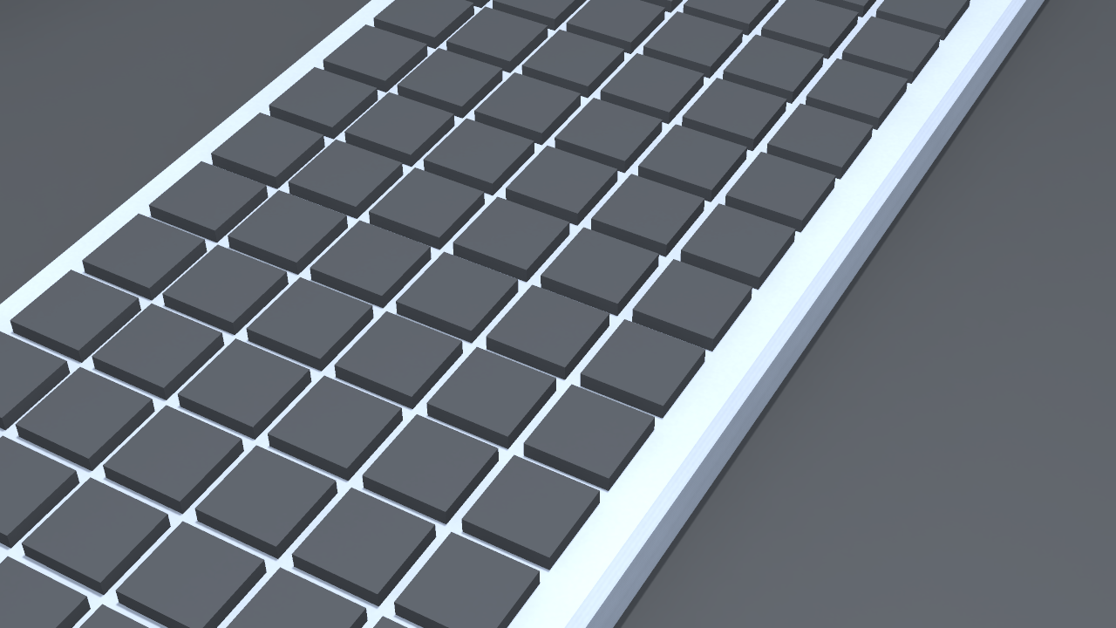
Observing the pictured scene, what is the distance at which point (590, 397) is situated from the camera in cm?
29.5

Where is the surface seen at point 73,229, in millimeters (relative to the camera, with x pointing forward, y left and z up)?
(356, 99, 17)

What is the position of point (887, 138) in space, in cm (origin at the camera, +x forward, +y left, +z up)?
(35.4, -6.7, 3.6)

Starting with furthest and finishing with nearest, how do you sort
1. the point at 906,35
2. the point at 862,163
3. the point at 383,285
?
the point at 906,35, the point at 862,163, the point at 383,285

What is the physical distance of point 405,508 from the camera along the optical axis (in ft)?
0.920

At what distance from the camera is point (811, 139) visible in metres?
0.349

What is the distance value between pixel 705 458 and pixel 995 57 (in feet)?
0.475

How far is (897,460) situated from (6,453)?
151mm

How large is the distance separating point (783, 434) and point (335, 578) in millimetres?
89

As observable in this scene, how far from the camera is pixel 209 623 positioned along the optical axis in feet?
0.854

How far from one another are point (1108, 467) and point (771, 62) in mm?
115

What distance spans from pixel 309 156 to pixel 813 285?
0.341ft

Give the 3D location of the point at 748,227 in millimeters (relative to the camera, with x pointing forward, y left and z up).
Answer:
(328, -36, 16)

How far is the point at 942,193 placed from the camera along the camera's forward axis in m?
0.363

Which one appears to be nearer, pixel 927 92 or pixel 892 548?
pixel 892 548

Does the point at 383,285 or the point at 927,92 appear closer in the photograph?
the point at 383,285

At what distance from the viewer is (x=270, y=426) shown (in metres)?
0.294

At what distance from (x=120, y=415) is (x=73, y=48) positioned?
0.144 meters

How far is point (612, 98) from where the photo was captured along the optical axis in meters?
0.362

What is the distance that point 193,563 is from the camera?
26.8 centimetres

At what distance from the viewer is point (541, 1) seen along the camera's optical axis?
1.274ft

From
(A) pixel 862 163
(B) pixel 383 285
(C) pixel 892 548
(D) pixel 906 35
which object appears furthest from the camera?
(D) pixel 906 35

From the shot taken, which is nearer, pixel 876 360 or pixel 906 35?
pixel 876 360
